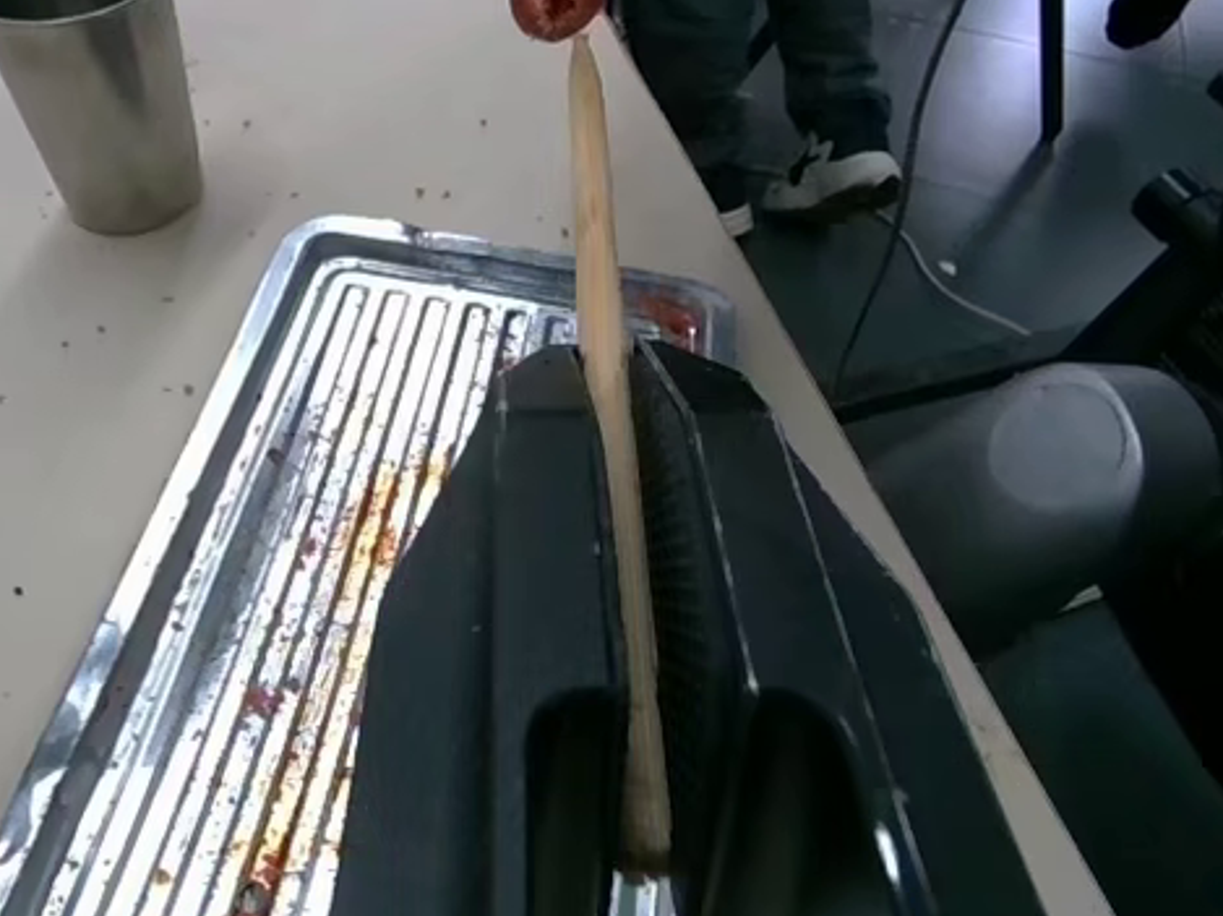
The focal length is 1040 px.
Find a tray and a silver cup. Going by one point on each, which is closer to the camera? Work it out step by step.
Tray: pixel (183, 789), depth ~ 20.1 cm
Silver cup: pixel (113, 105), depth ~ 30.1 cm
Depths: 20.1 < 30.1
Closer: tray
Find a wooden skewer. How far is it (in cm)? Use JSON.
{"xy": [601, 327], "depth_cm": 9.9}
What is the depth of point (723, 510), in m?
0.068
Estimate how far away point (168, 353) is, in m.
0.291
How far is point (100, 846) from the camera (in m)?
0.194
